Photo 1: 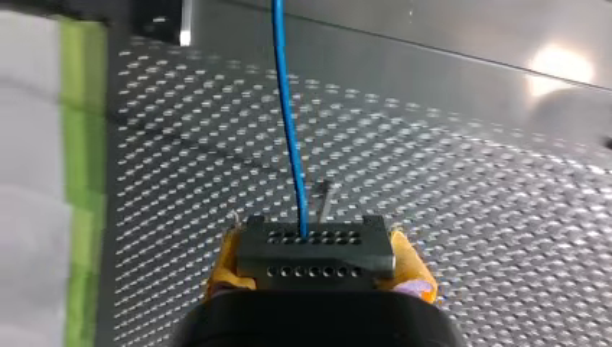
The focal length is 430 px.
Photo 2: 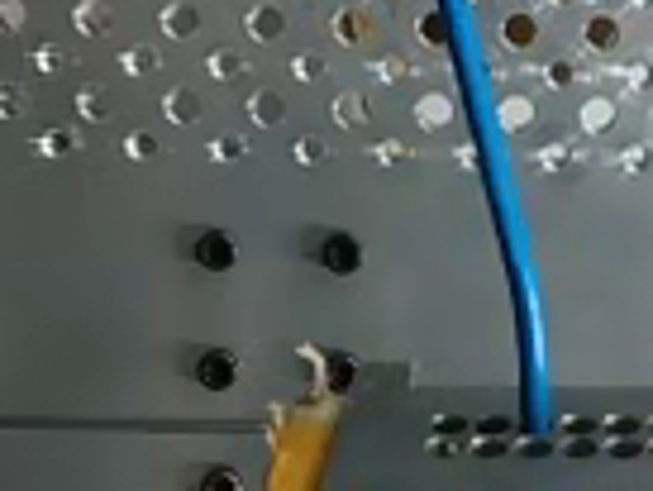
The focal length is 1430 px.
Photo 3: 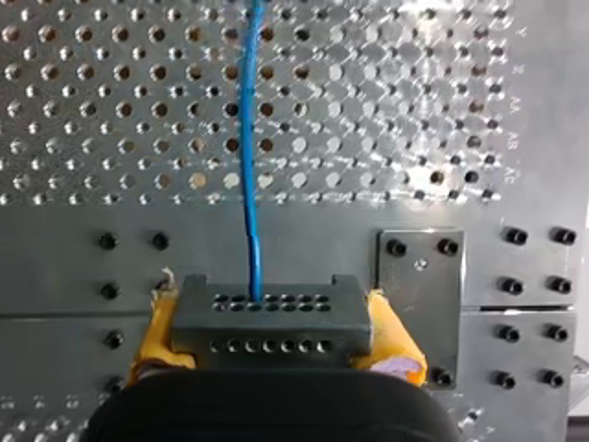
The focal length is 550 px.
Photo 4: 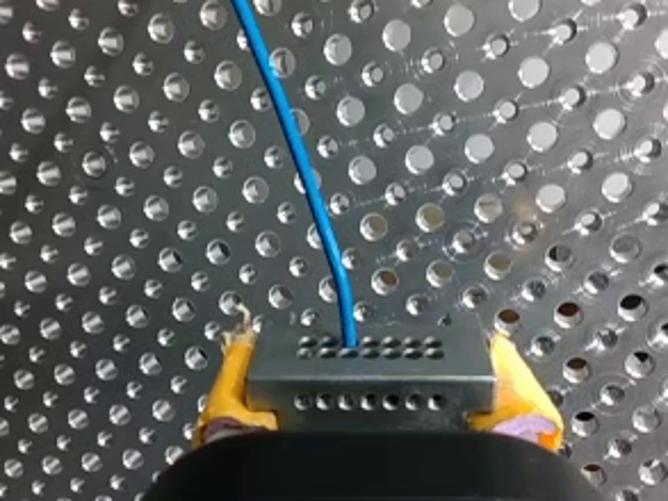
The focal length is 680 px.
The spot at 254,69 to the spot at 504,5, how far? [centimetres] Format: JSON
{"estimate_cm": 8.4}

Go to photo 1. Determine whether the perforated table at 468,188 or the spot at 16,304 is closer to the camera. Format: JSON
{"estimate": "perforated table at 468,188"}

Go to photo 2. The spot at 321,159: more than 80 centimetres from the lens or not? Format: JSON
{"estimate": false}

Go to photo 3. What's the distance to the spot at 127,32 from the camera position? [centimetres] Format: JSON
{"estimate_cm": 30.5}

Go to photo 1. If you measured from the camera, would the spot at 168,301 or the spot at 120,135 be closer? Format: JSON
{"estimate": "spot at 120,135"}

